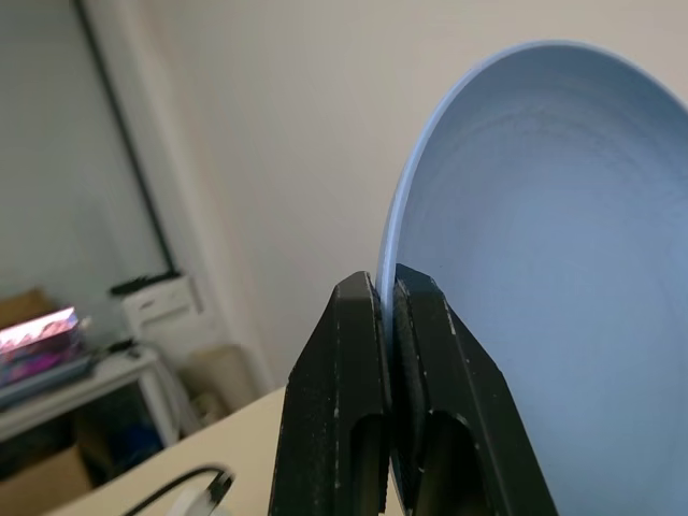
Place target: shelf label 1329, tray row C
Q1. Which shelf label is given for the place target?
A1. The shelf label given is 1329.

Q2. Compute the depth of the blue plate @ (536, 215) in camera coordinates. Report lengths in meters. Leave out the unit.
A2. 0.140

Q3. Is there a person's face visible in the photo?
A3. No

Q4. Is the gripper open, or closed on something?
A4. Closed on something

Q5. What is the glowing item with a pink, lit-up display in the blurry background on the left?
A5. A screen, likely a laptop

